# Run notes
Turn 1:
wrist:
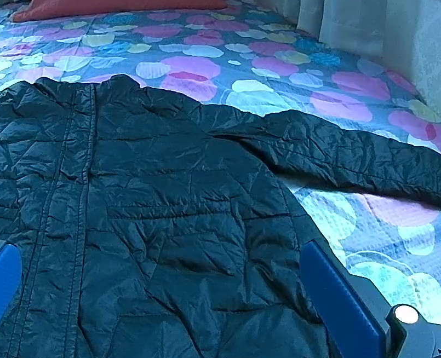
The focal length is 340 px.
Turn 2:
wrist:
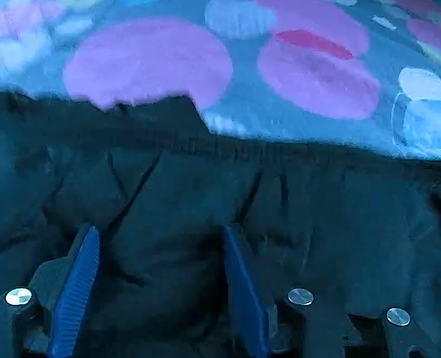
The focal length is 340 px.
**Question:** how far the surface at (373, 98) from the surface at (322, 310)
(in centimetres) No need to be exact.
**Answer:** about 26 centimeters

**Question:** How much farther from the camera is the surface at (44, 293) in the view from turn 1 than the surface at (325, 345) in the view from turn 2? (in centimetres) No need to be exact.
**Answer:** 20 centimeters

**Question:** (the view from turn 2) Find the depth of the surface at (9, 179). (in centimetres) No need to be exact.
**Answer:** about 14 centimeters

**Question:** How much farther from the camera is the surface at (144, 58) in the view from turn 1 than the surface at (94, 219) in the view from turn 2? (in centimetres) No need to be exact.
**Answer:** 67 centimeters

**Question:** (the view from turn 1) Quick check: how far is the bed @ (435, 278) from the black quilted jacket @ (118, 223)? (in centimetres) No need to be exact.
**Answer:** about 38 centimeters

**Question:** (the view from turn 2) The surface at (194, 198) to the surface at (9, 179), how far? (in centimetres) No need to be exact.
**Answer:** about 9 centimeters

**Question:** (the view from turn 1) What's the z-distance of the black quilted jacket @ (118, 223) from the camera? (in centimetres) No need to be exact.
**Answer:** about 35 centimeters

